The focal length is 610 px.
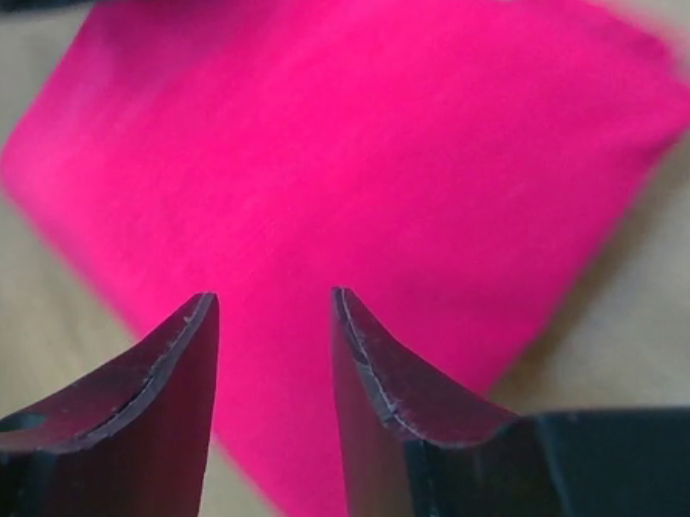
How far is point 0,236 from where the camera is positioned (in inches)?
14.18

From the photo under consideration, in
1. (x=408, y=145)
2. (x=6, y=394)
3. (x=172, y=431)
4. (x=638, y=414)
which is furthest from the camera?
(x=6, y=394)

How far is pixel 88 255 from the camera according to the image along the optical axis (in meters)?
0.266

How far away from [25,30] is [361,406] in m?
0.404

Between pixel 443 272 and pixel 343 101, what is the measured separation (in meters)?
0.078

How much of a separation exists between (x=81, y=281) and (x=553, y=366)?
0.240 metres

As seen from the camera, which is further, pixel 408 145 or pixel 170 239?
pixel 170 239

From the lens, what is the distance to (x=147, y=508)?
0.247 ft

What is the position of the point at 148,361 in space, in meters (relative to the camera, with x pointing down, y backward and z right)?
(0.017, -0.097, -0.032)

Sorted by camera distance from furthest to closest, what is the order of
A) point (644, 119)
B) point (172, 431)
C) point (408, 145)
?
point (408, 145)
point (644, 119)
point (172, 431)

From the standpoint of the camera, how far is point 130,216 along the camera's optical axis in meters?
0.258

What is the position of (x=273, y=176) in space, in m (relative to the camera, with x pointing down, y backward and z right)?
(-0.032, -0.237, -0.028)

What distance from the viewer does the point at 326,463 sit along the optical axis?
0.209 m

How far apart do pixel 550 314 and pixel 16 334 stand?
0.289 m

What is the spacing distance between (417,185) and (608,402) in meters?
0.092

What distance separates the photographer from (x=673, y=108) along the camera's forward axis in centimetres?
18.0

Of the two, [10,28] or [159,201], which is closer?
[159,201]

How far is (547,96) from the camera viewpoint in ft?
0.635

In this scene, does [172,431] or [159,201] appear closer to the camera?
[172,431]

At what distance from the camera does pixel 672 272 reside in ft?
0.656

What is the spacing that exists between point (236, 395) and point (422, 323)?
0.072 m

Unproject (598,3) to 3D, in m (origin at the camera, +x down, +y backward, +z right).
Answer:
(-0.086, -0.207, 0.085)

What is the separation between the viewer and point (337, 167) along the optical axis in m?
0.227
